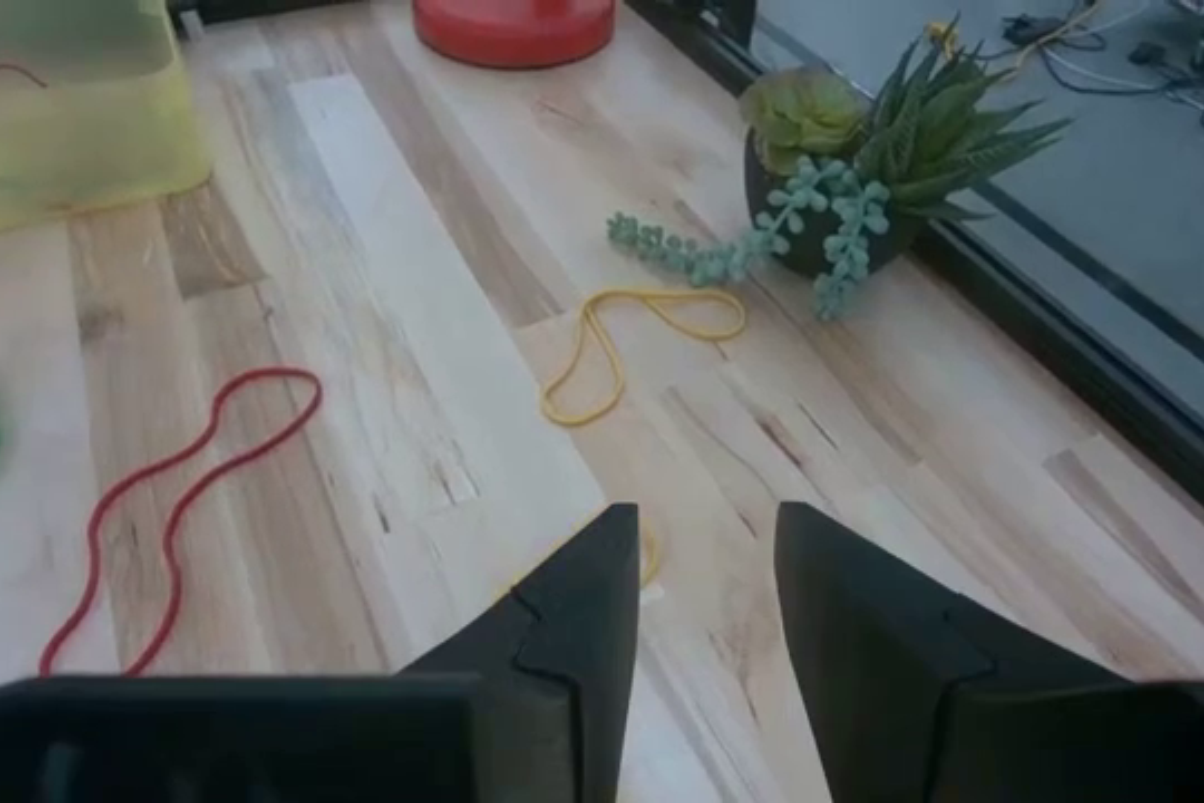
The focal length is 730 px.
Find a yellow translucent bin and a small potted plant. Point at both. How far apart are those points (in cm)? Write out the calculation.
Yellow translucent bin: pixel (61, 119), depth ≈ 33.8 cm
Small potted plant: pixel (857, 159), depth ≈ 32.1 cm
Difference in the image plane ≈ 37.0 cm
Depth difference = 33.8 − 32.1 = 1.7 cm
Distance = √(difference in the image plane² + depth difference²) = √(37.0² + 1.7²) = 37.0 cm
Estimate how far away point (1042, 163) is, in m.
2.058
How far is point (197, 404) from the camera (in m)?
0.307
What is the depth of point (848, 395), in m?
0.335
